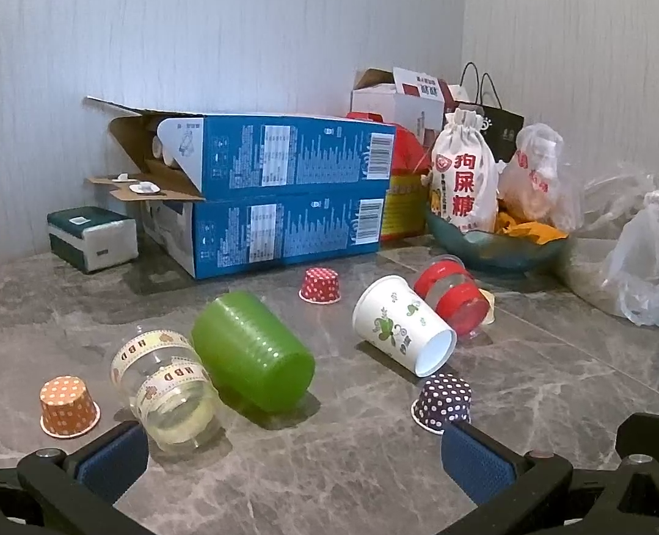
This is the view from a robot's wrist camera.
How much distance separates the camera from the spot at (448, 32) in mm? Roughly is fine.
1059
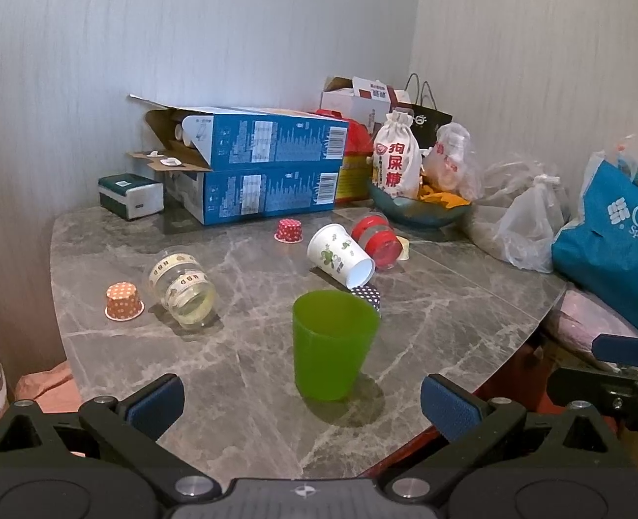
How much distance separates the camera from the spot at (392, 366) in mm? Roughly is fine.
373
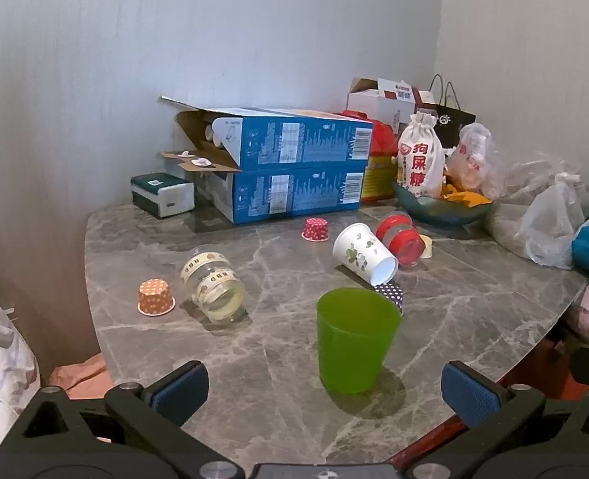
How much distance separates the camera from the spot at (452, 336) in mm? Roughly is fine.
402
